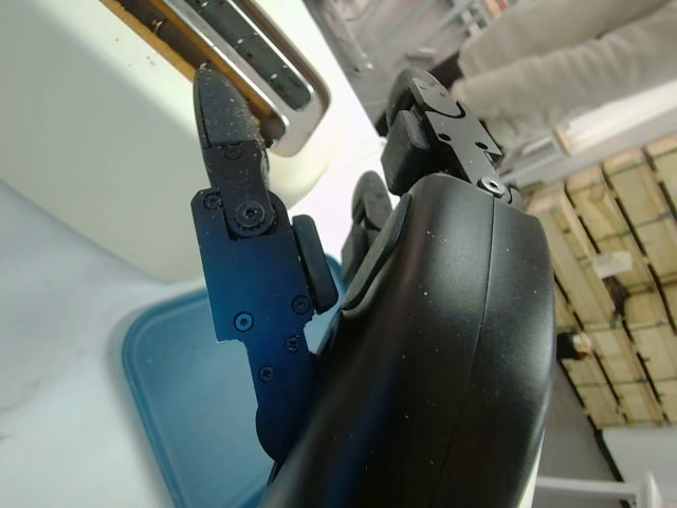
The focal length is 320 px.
Report the point-to-point distance between the toaster @ [94, 138] and pixel [561, 363]. Measure in cm.
325.6
Pixel [17, 401] from pixel [59, 239], distance in cm?
9.2
